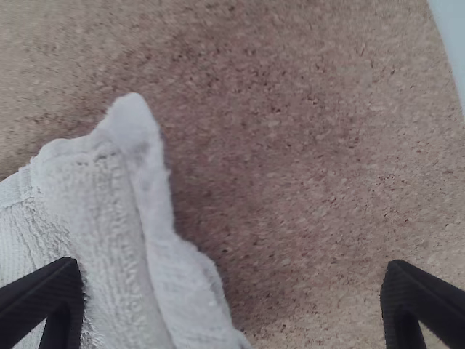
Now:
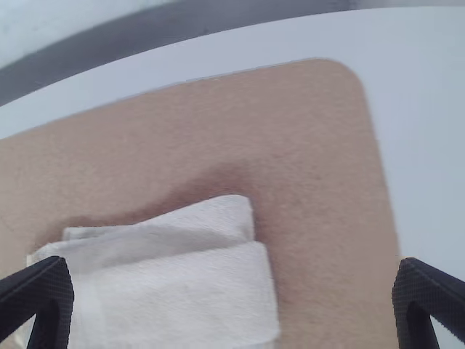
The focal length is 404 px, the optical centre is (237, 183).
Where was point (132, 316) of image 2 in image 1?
out of view
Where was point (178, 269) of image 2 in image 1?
out of view
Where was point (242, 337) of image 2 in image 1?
out of view
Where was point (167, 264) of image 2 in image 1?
out of view
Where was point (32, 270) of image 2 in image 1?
on the gripper
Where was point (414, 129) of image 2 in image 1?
out of view
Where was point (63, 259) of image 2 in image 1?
on the gripper
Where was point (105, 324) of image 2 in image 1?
out of view
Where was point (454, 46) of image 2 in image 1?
out of view
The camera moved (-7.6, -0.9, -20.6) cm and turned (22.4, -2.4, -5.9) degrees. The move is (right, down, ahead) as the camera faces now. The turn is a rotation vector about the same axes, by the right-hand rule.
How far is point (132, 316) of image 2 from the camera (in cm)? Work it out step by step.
In image 1: out of view, so can't triangulate
Estimated depth ≈ 31.2 cm
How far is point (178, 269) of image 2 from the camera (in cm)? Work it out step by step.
In image 1: out of view, so can't triangulate
Estimated depth ≈ 31.1 cm
